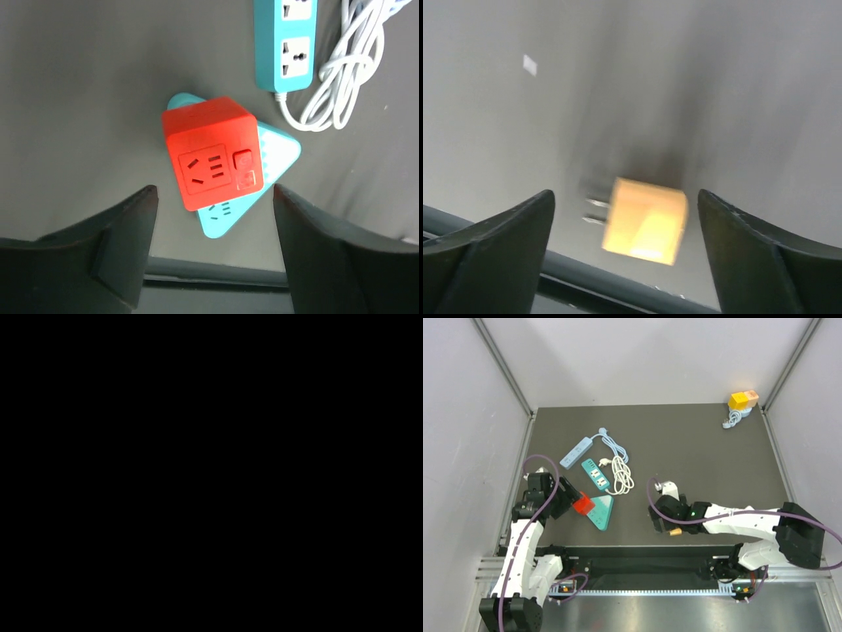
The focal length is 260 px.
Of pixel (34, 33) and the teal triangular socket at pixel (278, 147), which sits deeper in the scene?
the teal triangular socket at pixel (278, 147)
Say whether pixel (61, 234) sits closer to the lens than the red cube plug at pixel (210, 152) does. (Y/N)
Y
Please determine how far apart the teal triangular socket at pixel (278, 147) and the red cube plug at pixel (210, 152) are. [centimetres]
10.6cm
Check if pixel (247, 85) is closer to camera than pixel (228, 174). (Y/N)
N
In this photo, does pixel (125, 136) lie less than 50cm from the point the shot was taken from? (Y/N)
Y
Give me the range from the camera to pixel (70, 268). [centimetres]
6.1cm
